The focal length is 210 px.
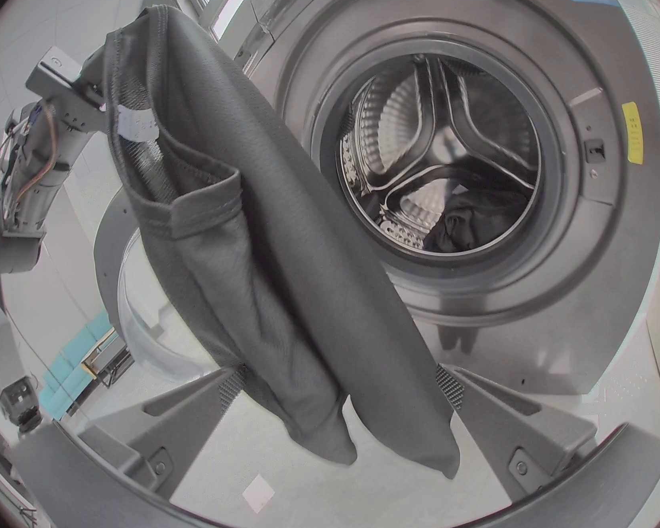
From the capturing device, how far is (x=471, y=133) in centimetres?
33.1

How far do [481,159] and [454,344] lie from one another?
15.13 inches

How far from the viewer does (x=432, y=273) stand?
1.017 ft

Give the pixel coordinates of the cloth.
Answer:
(296,291)

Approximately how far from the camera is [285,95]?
0.767 ft

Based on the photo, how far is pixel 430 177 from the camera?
44.9cm

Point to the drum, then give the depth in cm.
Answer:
(401, 141), 43.8 cm

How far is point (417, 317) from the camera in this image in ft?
1.135

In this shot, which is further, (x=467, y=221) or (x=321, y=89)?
(x=467, y=221)

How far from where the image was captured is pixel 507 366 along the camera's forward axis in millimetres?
269

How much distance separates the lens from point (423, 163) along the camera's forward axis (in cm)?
43.4

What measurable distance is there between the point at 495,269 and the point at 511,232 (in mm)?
66

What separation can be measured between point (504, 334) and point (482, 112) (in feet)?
1.387

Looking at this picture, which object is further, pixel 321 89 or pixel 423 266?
pixel 423 266

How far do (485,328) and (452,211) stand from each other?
0.197m

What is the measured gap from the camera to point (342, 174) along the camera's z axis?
31.5 centimetres

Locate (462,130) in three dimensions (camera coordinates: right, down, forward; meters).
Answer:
(0.276, -0.280, 0.336)

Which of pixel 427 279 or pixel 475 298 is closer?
pixel 475 298

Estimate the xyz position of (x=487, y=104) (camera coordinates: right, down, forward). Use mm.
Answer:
(316, -322, 283)
